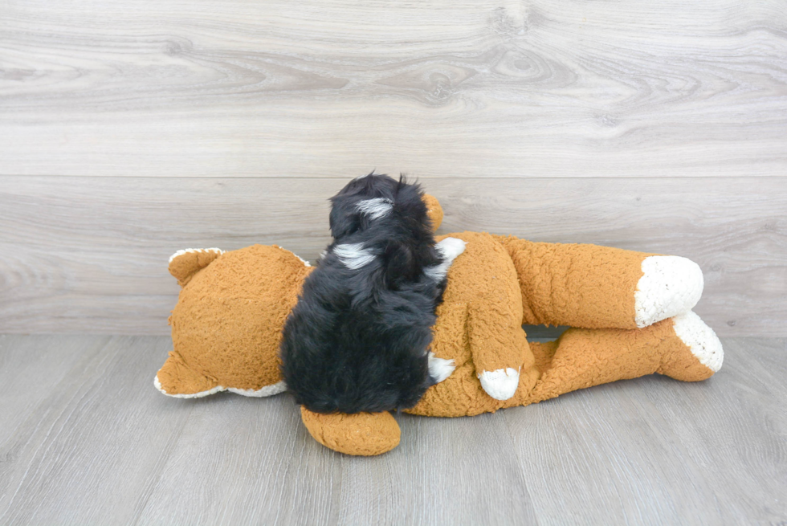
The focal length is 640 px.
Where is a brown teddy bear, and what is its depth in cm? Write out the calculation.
Pixel: (464, 332)
Opposite edges: (175, 336), (701, 320)
Size in the image = √((701 − 175)² + (336 − 320)²) = 526 px
Real size ≈ 55.5 cm
Distance from the camera = focal length × real size / size in the image = 640 × 55.5 / 526 = 67.5 cm
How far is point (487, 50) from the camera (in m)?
0.719
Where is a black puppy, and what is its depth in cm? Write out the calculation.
Pixel: (369, 303)
Opposite edges: (344, 411), (401, 178)
Size in the image = √((401 − 344)² + (411 − 178)²) = 240 px
Real size ≈ 22.5 cm
Distance from the camera = focal length × real size / size in the image = 640 × 22.5 / 240 = 60.0 cm
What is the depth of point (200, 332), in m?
0.668
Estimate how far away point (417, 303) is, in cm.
60.6
